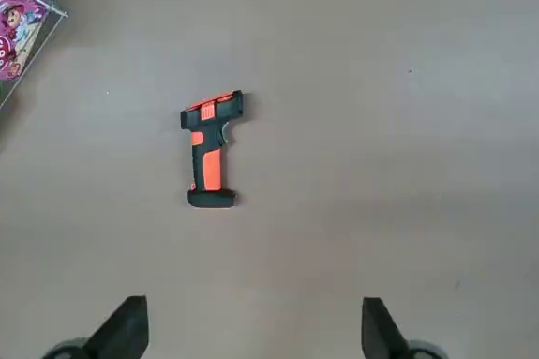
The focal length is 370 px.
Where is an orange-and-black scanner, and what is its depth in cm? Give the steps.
Position in the image: (206, 118)
Edges: (210, 99), (218, 207)
Apparent size = √((218 − 210)² + (207 − 99)²) = 108 px
Physical size ≈ 17.4 cm
Depth = focal length × physical size / apparent size = 370 × 17.4 / 108 = 59.6 cm
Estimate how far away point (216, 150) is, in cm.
58.5
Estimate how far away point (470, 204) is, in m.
0.637
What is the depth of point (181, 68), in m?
0.608
